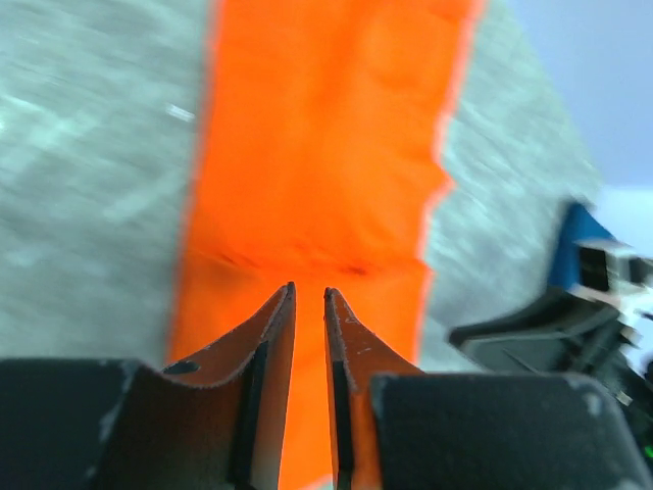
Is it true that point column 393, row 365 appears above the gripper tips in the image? Nope.
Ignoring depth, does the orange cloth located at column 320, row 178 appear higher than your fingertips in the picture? Yep.
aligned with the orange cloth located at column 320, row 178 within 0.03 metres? nope
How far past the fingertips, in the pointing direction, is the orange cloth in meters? The orange cloth: 0.131 metres.
